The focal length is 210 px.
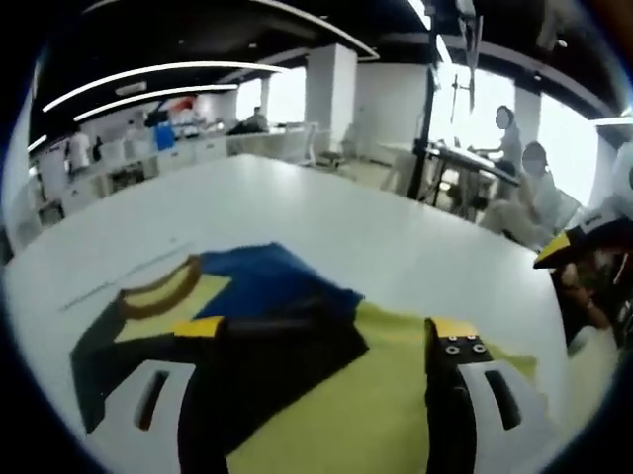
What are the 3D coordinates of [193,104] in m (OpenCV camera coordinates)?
(-3.607, -3.539, 4.117)

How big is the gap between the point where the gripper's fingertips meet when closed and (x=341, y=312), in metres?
0.070

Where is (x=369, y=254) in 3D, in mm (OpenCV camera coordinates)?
(62, 30, 284)

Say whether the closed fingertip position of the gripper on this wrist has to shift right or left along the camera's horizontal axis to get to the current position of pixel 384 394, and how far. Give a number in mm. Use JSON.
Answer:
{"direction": "right", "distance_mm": 48}

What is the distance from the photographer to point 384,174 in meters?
3.738

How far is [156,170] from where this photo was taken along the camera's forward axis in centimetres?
149.2

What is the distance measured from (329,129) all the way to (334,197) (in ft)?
12.003

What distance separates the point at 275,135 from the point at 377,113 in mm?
2648

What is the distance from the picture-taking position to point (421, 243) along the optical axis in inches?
12.51

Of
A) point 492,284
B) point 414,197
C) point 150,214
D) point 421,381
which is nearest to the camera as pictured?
point 421,381

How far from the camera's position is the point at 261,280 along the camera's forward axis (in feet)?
0.716

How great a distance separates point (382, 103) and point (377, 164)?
54.88 inches

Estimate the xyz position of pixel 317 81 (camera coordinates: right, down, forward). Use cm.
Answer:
(-13.2, -303.9, 341.8)

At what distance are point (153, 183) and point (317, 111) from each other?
392.5 cm

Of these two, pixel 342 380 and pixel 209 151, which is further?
pixel 209 151

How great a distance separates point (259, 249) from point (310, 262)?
70 mm

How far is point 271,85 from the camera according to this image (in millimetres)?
4469

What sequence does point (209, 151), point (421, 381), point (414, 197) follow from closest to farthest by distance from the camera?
point (421, 381)
point (414, 197)
point (209, 151)

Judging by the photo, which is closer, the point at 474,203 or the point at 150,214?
the point at 150,214

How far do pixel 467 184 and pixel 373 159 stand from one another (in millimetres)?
2973

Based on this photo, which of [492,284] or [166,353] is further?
[492,284]

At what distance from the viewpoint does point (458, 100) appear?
1082 millimetres

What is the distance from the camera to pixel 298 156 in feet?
7.669

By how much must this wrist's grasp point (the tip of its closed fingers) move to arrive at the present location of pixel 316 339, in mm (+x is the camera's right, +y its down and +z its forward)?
(-5, 41, 39)

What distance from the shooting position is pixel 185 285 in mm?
198

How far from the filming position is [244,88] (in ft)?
15.770

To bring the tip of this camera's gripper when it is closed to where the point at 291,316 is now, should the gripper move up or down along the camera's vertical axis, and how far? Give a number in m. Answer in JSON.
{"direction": "down", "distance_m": 0.027}
